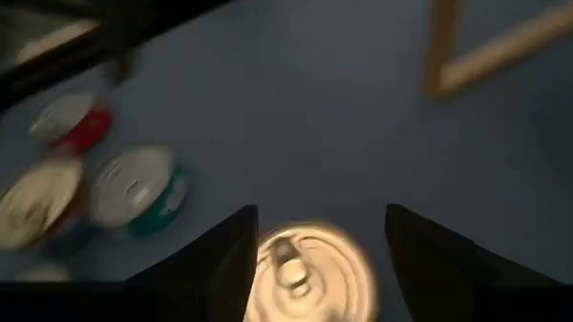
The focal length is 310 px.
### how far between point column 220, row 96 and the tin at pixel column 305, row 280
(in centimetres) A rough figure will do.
approximately 24 centimetres

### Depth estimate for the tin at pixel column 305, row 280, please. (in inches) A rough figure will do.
approximately 7 inches

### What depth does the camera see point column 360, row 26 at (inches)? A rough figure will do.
approximately 14 inches

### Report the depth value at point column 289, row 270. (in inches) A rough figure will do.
approximately 7 inches

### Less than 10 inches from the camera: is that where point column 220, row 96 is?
no

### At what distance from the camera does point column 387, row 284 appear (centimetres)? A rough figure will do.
approximately 21 centimetres

